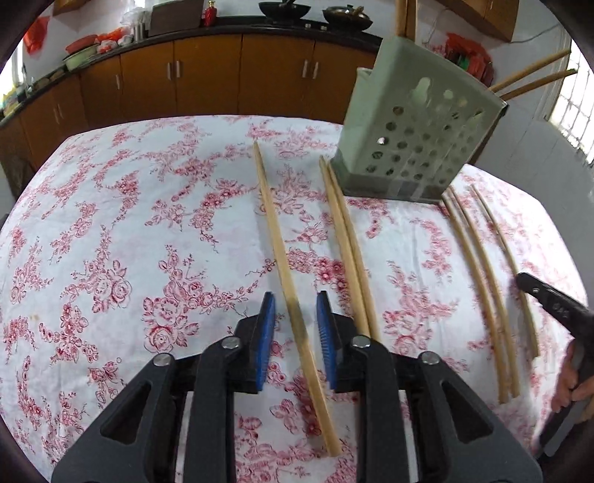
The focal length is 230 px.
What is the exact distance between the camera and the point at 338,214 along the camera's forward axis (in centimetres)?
17.7

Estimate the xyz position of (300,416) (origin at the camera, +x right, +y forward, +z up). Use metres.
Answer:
(0.002, 0.093, -0.090)

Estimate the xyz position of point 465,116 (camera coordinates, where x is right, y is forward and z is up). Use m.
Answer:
(0.140, 0.129, 0.103)

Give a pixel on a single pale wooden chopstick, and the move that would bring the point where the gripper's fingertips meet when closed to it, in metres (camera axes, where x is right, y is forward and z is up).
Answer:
(286, 268), offset (-0.006, 0.014, 0.018)

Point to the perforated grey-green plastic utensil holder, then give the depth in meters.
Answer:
(416, 134), 0.150 meters

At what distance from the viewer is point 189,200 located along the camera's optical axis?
0.550ft

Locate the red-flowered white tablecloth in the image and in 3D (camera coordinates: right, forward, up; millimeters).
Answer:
(111, 230), at (-146, 138, 8)

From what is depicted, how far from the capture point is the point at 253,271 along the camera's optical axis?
0.141m

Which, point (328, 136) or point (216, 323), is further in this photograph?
point (328, 136)

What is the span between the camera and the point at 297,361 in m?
0.112

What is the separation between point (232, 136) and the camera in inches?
9.02

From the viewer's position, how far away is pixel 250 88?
1.047 metres

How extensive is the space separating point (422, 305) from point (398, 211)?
94mm

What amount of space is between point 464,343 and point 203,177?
0.841ft

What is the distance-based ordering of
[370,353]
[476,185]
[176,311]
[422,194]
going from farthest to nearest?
[476,185], [422,194], [176,311], [370,353]

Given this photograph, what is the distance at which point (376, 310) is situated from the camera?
0.137m

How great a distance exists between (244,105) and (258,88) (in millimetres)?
133

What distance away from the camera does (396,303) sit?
141 millimetres

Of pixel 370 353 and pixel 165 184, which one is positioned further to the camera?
pixel 165 184

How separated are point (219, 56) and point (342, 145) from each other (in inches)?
46.74
